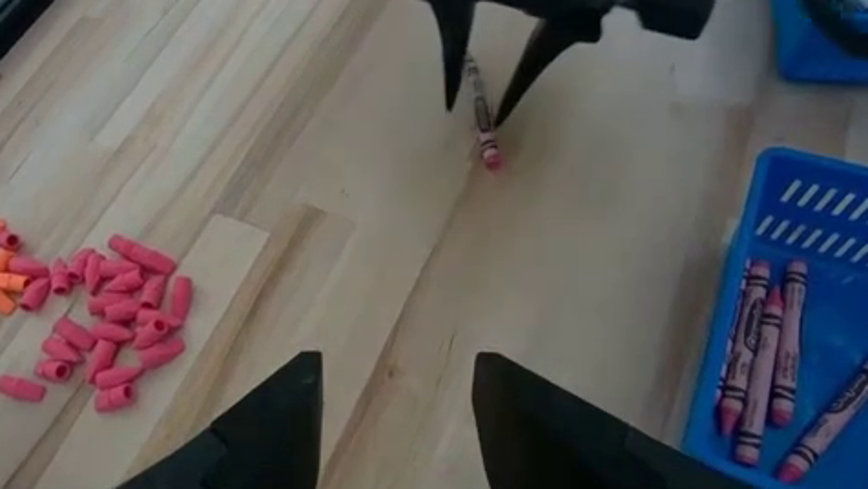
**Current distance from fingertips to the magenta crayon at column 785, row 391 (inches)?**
9.6

